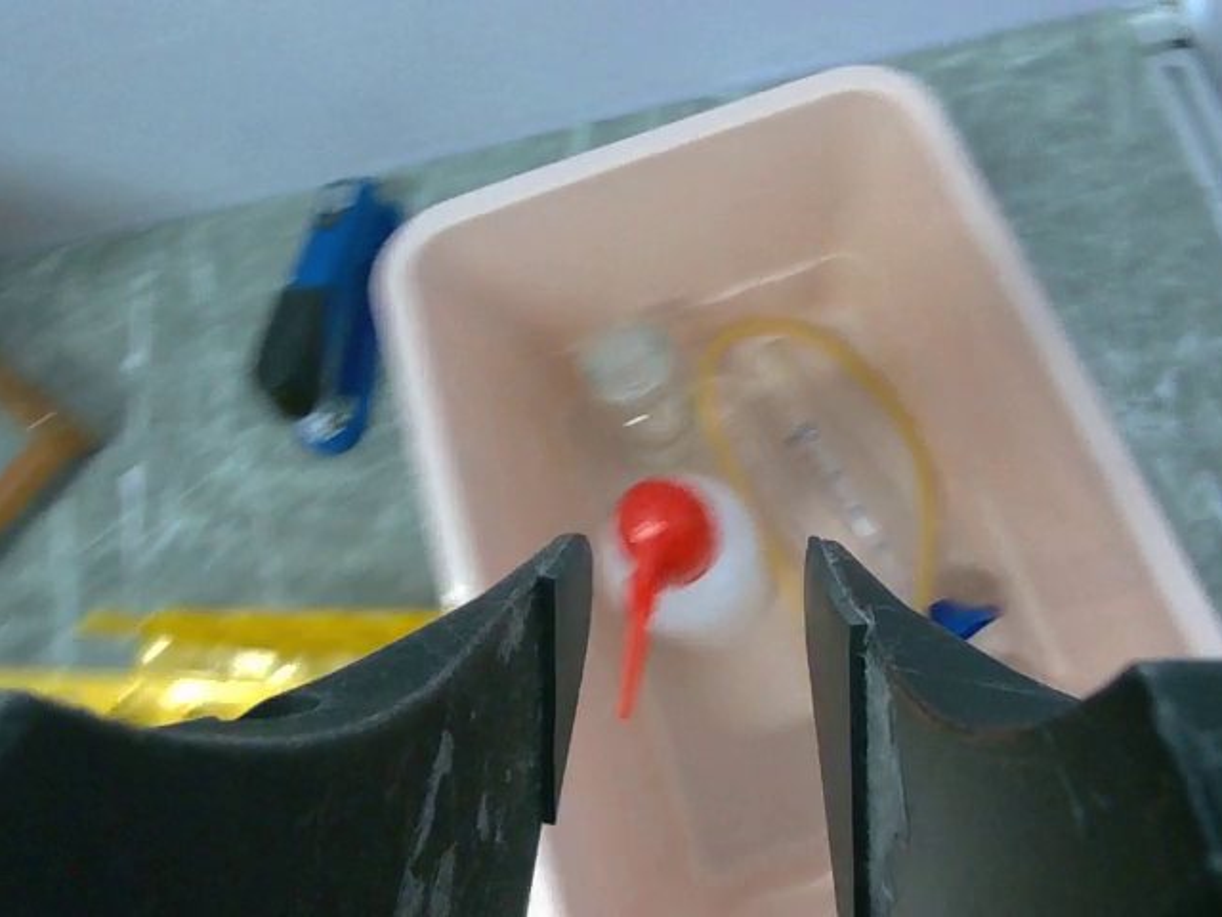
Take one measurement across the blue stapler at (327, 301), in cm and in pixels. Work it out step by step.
True size ≈ 14.7 cm
Edges: (304, 444), (348, 180)
Apparent size = √((348 − 304)² + (444 − 180)²) = 268 px
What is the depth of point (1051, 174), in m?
0.455
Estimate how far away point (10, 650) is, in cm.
41.9
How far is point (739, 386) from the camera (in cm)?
42.4
